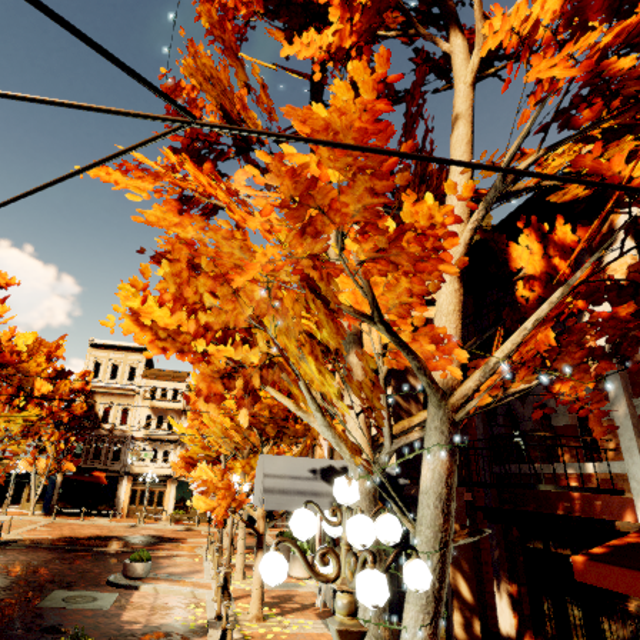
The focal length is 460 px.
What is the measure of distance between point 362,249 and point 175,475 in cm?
4041

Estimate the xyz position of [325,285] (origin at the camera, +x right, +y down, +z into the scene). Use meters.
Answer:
(0.03, -0.31, 3.84)

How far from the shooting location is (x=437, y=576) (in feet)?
15.3

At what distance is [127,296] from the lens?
5641 mm

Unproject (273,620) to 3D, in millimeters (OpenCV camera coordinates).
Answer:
(-1421, 8381, 13985)

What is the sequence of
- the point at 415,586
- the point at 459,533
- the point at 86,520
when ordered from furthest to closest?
the point at 86,520
the point at 459,533
the point at 415,586

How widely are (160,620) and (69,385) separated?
1094 inches

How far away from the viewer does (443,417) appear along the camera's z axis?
15.9ft

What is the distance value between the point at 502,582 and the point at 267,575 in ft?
27.9

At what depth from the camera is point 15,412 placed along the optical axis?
2129 cm

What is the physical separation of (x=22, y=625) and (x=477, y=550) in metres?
13.4

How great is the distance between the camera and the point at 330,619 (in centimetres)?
417

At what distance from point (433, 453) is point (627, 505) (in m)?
5.06

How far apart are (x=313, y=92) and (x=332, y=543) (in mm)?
6983

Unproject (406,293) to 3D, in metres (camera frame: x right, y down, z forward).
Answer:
(0.72, -0.25, 4.00)

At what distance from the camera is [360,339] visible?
254 inches

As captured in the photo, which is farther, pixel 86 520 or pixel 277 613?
pixel 86 520

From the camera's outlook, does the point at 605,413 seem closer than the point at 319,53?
Yes

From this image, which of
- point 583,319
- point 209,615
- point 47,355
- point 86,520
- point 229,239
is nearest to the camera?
point 229,239

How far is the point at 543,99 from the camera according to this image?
9.78 feet

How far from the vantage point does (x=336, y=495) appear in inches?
171

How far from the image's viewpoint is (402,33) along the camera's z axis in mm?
6243

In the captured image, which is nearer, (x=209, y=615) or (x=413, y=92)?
(x=413, y=92)
